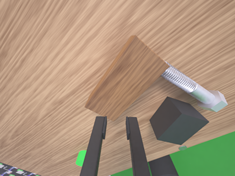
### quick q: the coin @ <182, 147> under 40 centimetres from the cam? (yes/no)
yes

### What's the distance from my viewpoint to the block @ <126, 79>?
The z-distance from the camera to the block @ <126, 79> is 11 centimetres.

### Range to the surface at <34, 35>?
From the look of it, the surface at <34, 35> is 12 centimetres from the camera.

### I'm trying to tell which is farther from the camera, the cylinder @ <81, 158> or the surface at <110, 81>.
Of the cylinder @ <81, 158> and the surface at <110, 81>, the one farther from the camera is the cylinder @ <81, 158>.

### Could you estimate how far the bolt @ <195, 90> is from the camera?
The z-distance from the camera to the bolt @ <195, 90> is 13 centimetres.

